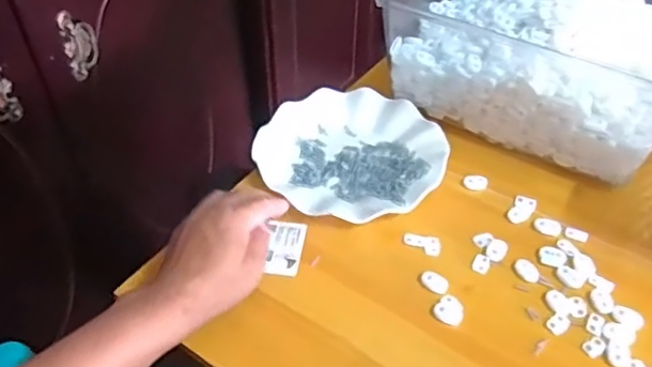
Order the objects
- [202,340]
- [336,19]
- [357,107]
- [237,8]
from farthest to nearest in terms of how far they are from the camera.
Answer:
[336,19]
[237,8]
[357,107]
[202,340]

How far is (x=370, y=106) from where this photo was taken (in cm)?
68.6

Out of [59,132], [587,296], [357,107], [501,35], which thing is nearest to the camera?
[587,296]

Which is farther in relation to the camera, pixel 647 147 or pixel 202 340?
pixel 647 147

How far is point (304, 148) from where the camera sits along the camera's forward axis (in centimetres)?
64.6

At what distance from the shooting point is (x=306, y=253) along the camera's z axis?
21.93 inches

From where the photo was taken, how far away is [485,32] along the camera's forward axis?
624 millimetres

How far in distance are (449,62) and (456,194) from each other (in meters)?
0.131

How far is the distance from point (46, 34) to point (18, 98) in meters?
0.079

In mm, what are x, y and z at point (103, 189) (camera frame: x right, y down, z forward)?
(-308, 9, 859)

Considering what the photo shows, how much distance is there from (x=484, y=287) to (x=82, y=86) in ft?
1.760

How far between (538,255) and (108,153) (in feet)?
1.880

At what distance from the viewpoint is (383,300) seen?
20.63 inches

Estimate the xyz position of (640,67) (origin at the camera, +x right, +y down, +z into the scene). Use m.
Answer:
(0.299, -0.110, 0.596)

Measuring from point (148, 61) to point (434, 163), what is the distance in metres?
0.437

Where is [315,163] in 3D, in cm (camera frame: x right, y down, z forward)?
(-1.0, -2.1, 63.4)

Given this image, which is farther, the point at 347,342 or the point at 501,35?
the point at 501,35

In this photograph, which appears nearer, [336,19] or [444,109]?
[444,109]

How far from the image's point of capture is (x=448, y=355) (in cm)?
48.9

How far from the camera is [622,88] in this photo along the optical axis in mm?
565

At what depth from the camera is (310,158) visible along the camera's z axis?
0.639m

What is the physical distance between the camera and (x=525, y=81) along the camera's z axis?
1.905ft

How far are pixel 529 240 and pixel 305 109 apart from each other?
0.268 m
